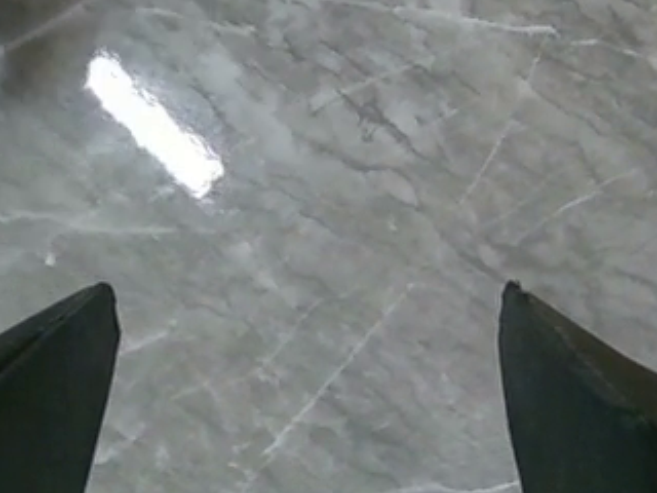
What depth would a depth sensor at the camera report for the spot at pixel x=109, y=64 in centimetres?
Answer: 30.2 centimeters
Along the viewing direction, how far away is the spot at pixel x=635, y=7 in centimetres?
Answer: 26.8 centimeters
Is it the case that the spot at pixel x=83, y=459 lies farther from the camera than the spot at pixel x=276, y=155? Reply YES or NO.
Answer: NO
